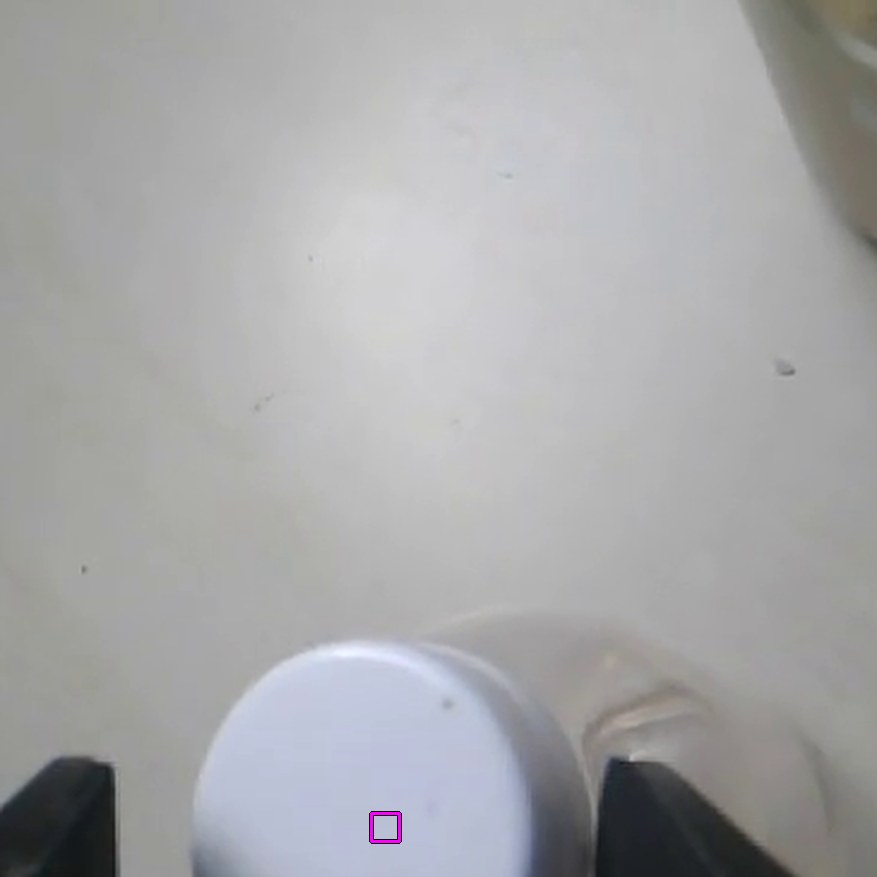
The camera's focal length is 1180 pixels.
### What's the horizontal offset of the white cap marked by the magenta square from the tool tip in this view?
Close to 0.002 meters right.

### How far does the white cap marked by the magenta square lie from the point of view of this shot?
0.110 meters.

